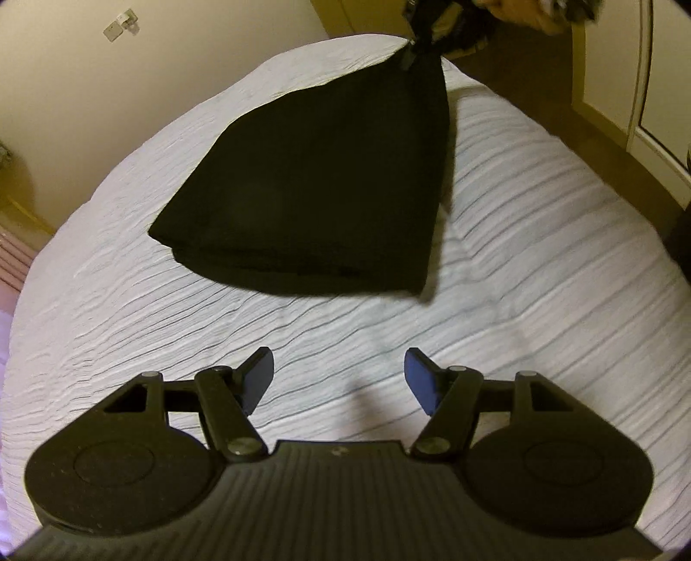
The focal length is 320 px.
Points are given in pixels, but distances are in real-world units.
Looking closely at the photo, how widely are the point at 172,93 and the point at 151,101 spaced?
118 millimetres

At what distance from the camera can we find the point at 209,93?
1310 millimetres

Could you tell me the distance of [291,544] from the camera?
0.038 m

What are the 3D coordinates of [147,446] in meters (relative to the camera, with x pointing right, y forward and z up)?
(-0.042, 0.054, -0.035)

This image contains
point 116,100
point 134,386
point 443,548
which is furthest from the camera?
point 116,100

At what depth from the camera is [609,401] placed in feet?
0.494

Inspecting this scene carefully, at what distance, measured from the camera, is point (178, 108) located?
51.34 inches

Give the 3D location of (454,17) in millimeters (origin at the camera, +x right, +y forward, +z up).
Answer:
(123, 249, 293)

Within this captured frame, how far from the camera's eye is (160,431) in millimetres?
61

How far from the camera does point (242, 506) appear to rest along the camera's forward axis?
44 mm

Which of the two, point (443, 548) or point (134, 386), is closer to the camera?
point (443, 548)

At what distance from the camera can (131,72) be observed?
104.4cm

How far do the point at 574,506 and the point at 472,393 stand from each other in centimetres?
5.1

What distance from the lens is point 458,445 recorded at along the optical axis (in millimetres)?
62

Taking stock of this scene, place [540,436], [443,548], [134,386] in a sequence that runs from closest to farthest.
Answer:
[443,548] → [540,436] → [134,386]

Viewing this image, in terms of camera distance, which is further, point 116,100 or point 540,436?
point 116,100

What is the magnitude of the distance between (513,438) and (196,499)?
0.216ft

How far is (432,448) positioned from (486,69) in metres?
1.877

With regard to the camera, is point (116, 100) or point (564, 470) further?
point (116, 100)

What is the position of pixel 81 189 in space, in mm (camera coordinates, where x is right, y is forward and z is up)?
(-1512, 1354, 550)

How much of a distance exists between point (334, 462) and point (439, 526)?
0.025m

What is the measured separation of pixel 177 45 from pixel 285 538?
171.1 centimetres

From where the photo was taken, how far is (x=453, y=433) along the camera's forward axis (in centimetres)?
6.7
